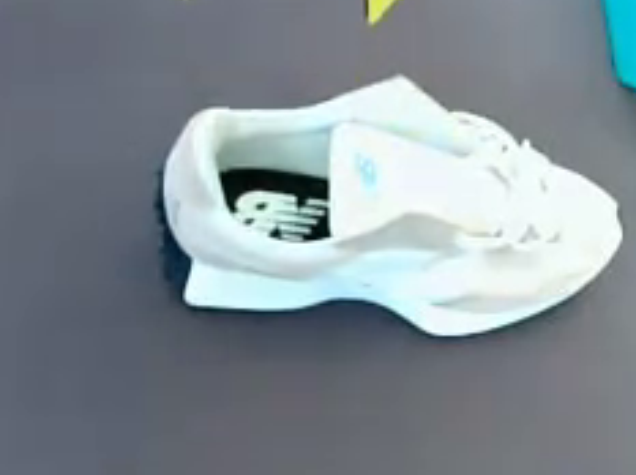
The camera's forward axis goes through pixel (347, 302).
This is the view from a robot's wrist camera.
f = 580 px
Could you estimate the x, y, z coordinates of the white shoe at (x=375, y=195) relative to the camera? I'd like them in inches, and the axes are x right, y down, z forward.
[0.4, -2.0, 11.1]

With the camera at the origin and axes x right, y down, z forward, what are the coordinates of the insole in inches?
[-1.7, -2.2, 13.0]

